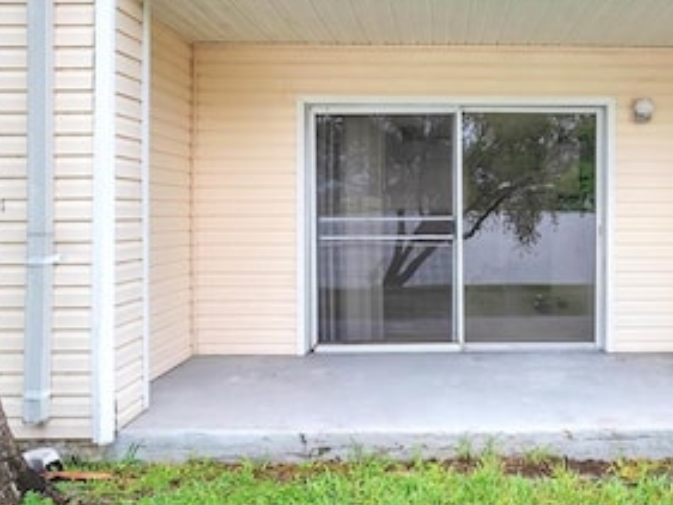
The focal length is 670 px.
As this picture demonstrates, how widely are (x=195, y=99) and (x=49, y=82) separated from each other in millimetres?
1787

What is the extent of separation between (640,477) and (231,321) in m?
3.37

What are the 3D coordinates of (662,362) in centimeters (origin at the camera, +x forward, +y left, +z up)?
(473, -245, -84)

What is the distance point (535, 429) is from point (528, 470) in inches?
9.2

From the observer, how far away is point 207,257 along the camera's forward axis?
557 centimetres

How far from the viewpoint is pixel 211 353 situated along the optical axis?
5592mm

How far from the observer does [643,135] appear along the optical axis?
4956 mm

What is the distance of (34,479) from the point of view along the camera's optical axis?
11.3 ft

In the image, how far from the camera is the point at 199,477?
3.64 metres

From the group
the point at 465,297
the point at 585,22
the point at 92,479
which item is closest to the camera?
the point at 92,479

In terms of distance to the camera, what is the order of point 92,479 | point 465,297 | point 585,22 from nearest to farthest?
point 92,479
point 585,22
point 465,297

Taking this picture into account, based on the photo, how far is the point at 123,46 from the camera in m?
3.94

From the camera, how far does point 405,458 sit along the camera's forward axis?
367 centimetres

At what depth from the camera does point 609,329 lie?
5093 millimetres

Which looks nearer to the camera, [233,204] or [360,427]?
[360,427]

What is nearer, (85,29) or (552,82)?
(85,29)

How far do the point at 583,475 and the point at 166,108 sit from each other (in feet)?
12.0

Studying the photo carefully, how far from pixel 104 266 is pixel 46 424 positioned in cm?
87

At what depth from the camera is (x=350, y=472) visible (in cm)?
355

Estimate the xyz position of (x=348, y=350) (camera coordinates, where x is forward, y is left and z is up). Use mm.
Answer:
(5530, -141, -779)

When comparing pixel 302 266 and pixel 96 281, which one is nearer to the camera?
pixel 96 281

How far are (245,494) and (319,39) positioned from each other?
328cm

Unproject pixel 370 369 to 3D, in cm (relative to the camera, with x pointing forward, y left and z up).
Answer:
(492, -28, -83)
